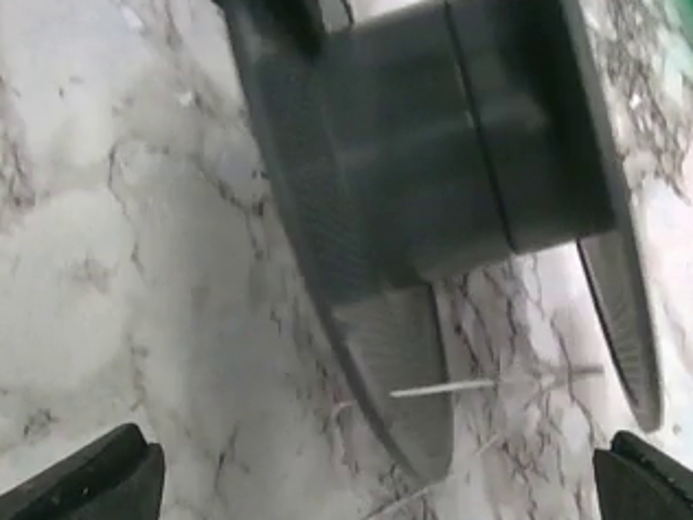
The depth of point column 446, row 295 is 380 mm.
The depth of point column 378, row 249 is 240 mm.
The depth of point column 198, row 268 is 358 mm.
